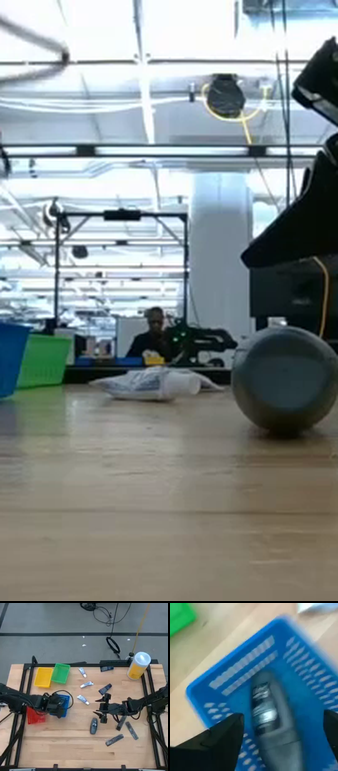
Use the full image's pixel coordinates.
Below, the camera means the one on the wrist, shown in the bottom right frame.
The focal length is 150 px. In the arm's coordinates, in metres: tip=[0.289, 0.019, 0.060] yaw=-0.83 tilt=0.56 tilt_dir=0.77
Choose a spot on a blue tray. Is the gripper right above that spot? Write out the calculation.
Blue tray: at (323, 691)
Spot straight below the gripper: (280, 716)
Offset right in the picture ≈ 0.046 m
Offset up in the picture ≈ 0.025 m
Picture right, in the arm's axes = (cos(yaw), sin(yaw)) = (cos(-0.83), sin(-0.83)) = (0.675, -0.738)
Picture up, in the arm's axes = (-sin(yaw), cos(yaw)) = (0.738, 0.675)
Move = offset right × picture right + offset up × picture up = 0.046 × (0.675, -0.738) + 0.025 × (0.738, 0.675) = (0.050, -0.017) m
New position = tip + move = (0.289, 0.019) + (0.050, -0.017) = (0.339, 0.002) m
Length of the move = √(0.050² + (-0.017)²) = 0.053 m
Lined up (within 0.02 m)? 0.053 ≥ 0.02, so no
